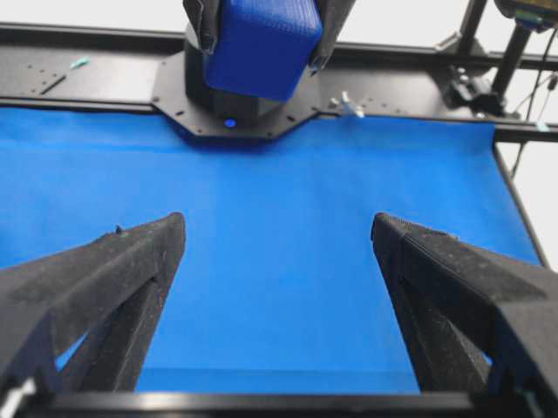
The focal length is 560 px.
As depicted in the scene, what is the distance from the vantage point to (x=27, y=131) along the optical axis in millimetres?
623

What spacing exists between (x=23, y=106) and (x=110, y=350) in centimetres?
58.9

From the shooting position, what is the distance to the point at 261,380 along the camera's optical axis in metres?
0.452

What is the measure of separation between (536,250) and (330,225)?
0.209m

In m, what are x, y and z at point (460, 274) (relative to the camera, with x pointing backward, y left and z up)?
(-0.107, -0.037, -0.013)

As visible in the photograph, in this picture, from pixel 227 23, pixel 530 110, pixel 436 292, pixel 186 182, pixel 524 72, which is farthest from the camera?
pixel 524 72

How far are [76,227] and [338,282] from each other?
260mm

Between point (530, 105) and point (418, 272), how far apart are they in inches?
26.07

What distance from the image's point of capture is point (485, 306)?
0.307ft

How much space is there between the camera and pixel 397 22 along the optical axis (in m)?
0.852

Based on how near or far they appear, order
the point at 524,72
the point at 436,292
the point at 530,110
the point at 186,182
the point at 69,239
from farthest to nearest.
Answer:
the point at 524,72, the point at 530,110, the point at 186,182, the point at 69,239, the point at 436,292

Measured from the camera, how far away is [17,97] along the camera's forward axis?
64.7cm

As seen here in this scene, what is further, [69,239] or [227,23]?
[69,239]

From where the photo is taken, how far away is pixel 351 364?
0.468 m

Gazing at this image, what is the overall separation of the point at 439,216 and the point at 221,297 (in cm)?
24.9

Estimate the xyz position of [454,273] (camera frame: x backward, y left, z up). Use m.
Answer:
(-0.108, -0.036, -0.013)

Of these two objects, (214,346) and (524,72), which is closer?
(214,346)

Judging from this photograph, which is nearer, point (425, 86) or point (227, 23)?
point (227, 23)

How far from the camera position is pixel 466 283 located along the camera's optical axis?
103 mm

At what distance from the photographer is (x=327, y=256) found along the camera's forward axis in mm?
543

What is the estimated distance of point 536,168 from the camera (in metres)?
0.648

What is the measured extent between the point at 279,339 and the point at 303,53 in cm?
24.5

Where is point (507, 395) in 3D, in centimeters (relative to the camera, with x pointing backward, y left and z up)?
(-8.7, -3.7, -3.0)
